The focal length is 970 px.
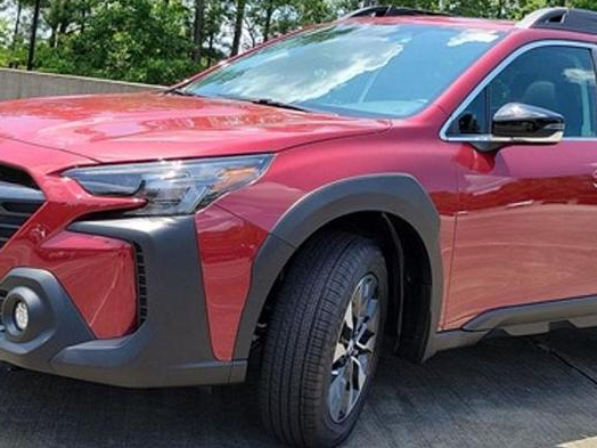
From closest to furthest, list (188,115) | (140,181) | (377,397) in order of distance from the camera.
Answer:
1. (140,181)
2. (188,115)
3. (377,397)

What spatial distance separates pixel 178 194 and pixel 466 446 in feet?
5.59

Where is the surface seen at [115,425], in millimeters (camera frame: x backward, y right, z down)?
(-3836, -707, 779)

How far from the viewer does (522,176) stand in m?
4.13

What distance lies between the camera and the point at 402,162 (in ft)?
12.3

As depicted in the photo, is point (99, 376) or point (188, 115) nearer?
point (99, 376)

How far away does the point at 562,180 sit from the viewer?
4315 millimetres

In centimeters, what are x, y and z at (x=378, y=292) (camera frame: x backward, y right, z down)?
(-380, 31, 27)

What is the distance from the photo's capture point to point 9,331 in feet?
10.7

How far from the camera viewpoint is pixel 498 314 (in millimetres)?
4233

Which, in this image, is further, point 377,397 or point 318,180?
point 377,397

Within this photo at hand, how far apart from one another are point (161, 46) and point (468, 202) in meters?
34.1

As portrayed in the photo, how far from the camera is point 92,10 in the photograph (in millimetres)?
37904

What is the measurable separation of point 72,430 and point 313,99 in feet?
5.57

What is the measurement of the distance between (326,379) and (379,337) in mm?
495

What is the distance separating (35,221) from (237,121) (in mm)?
875

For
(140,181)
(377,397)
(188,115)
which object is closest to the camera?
(140,181)

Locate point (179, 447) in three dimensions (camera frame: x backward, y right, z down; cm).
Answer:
(-369, -44, 83)

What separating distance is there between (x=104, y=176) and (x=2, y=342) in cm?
64

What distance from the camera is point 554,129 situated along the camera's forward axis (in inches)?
159

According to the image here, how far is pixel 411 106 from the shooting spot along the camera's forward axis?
404 centimetres

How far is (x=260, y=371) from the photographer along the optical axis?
3535mm

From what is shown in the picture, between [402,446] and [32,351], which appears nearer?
[32,351]
